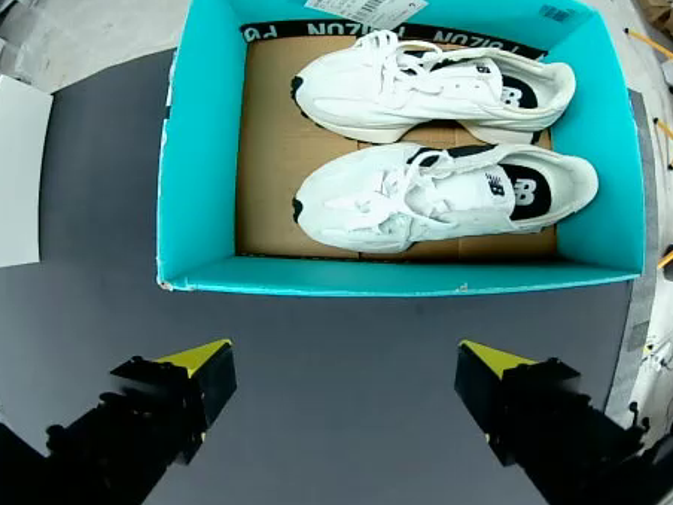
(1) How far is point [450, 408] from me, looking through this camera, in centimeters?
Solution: 35.5 centimeters
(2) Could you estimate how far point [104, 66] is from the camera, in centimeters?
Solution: 33.4 centimeters
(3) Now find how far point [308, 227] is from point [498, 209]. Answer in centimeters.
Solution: 17.1 centimeters
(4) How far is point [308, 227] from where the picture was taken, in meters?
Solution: 0.290 meters
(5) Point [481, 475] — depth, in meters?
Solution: 0.364 meters
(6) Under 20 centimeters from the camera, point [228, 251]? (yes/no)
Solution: no
